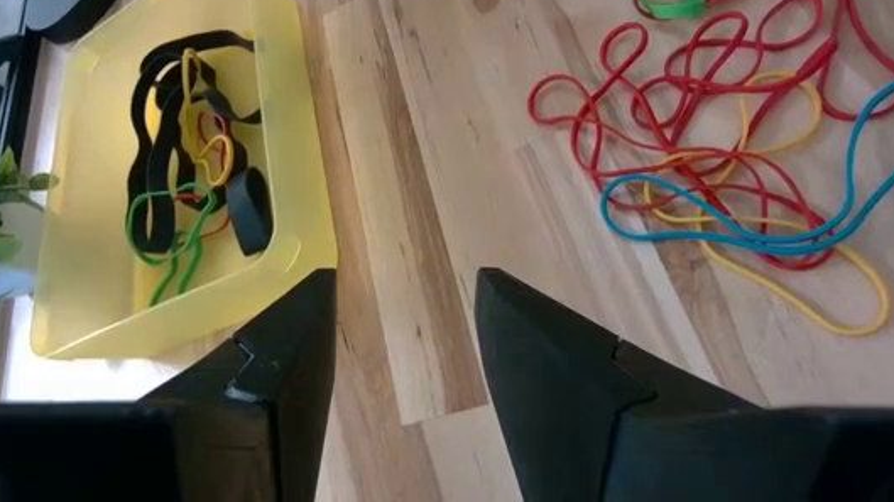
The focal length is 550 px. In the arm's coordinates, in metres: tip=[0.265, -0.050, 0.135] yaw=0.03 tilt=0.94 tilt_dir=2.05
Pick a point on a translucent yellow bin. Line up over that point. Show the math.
Translucent yellow bin: at (80, 274)
Spot straight below the gripper: (577, 388)
Gap right in the image ≈ -0.295 m
Gap up in the image ≈ 0.088 m
Image right, in the arm's axes = (cos(yaw), sin(yaw)) = (cos(0.03), sin(0.03)) = (1.000, 0.030)
Image up, in the arm's axes = (-sin(yaw), cos(yaw)) = (-0.030, 1.000)
Move = gap right × image right + gap up × image up = -0.295 × (1.000, 0.030) + 0.088 × (-0.030, 1.000) = (-0.298, 0.079) m
New position = tip + move = (0.265, -0.050) + (-0.298, 0.079) = (-0.033, 0.029) m
Distance to move = √((-0.298)² + 0.079²) = 0.308 m
Already lined up (within 0.02 m)? 0.308 ≥ 0.02, so no
